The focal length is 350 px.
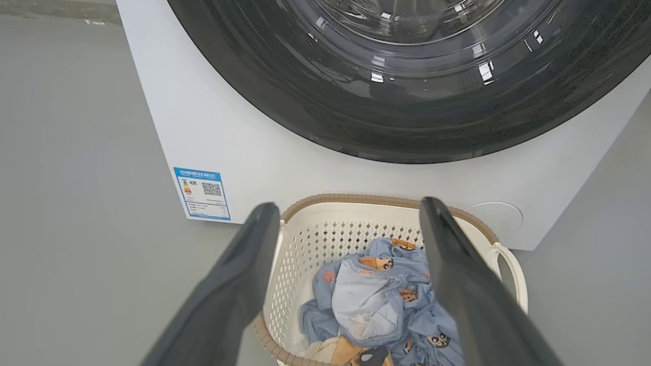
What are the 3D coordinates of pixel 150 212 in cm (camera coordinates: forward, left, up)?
(61.0, 28.2, -4.8)

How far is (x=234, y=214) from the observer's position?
0.563 meters

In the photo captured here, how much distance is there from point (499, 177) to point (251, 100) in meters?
0.327

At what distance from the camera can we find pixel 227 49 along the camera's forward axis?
341 mm

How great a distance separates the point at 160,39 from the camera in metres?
0.368

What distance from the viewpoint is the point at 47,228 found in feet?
1.908

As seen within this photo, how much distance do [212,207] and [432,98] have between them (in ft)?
1.187

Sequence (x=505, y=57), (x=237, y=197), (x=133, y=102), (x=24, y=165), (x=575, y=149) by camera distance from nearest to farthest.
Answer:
1. (x=505, y=57)
2. (x=575, y=149)
3. (x=237, y=197)
4. (x=24, y=165)
5. (x=133, y=102)

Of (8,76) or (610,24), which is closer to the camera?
(610,24)

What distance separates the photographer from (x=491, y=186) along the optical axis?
47.2 cm

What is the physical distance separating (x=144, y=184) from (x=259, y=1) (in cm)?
44.5

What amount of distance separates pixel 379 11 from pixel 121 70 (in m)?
0.810

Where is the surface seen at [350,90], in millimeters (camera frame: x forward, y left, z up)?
(370, -25, 97)

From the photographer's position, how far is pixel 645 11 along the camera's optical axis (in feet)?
0.854

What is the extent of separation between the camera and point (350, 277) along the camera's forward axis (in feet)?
1.576

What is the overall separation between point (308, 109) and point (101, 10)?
1107 mm

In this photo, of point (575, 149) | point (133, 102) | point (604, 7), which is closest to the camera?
point (604, 7)

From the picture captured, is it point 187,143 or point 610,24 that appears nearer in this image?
point 610,24

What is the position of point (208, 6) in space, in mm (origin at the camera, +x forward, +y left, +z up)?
(314, 105, 157)

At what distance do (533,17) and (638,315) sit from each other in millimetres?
494

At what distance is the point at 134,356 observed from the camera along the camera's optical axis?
458 millimetres

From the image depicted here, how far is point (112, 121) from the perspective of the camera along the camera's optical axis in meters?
0.774

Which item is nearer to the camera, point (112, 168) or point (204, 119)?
point (204, 119)
